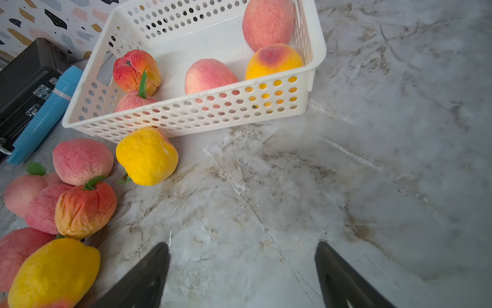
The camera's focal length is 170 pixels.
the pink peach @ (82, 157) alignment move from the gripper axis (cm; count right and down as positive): (-22.9, 2.7)
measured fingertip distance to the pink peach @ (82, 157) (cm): 27.6
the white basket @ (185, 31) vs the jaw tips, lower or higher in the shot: higher
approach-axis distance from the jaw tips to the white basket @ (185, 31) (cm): 36.5
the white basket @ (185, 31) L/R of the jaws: left
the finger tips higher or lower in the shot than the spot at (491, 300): higher
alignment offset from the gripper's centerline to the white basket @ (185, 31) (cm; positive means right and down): (-12.3, -13.9)
